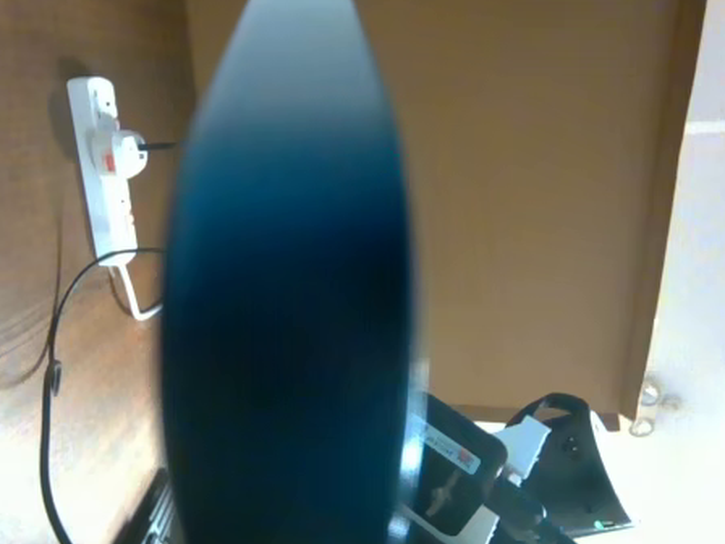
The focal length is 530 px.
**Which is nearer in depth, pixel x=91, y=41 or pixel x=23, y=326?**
pixel x=23, y=326

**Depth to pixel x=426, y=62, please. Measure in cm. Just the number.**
86.9

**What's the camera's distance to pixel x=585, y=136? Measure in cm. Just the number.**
88.5

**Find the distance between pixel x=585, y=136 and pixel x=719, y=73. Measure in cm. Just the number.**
163.2

